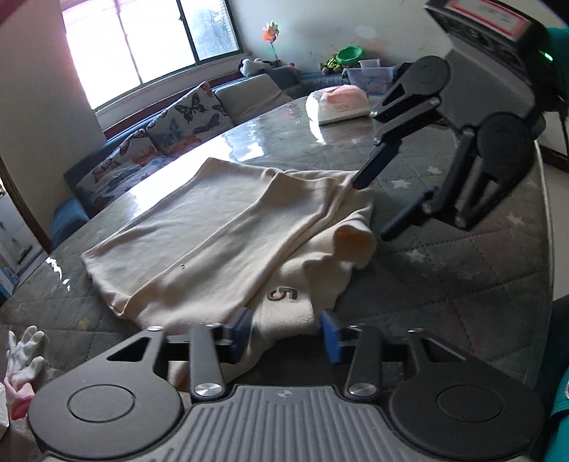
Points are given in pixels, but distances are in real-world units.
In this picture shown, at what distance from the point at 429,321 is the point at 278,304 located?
0.100 metres

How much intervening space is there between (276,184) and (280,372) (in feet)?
0.643

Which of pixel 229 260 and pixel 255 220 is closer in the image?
pixel 229 260

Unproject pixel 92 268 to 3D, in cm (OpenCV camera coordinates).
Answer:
(-26.0, 2.5, 28.4)

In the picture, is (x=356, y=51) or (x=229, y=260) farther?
(x=356, y=51)

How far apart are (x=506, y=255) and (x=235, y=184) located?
34.3 centimetres

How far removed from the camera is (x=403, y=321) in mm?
156

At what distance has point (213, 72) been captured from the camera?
241.1 cm

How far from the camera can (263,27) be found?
87.30 inches

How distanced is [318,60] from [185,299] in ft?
9.359

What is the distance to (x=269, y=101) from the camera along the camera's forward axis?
199.8 cm

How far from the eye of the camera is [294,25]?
2014 millimetres

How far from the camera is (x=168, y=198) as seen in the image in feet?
1.284

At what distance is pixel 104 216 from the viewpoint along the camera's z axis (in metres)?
0.443

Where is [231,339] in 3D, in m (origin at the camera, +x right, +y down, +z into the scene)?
(-0.023, 0.037, 0.103)

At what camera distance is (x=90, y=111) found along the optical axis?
4.291 ft

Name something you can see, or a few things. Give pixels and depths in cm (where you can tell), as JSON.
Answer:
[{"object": "window", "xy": [149, 46]}, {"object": "glossy counter", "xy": [249, 142], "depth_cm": 50.5}]

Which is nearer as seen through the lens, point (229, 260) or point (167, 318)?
point (167, 318)
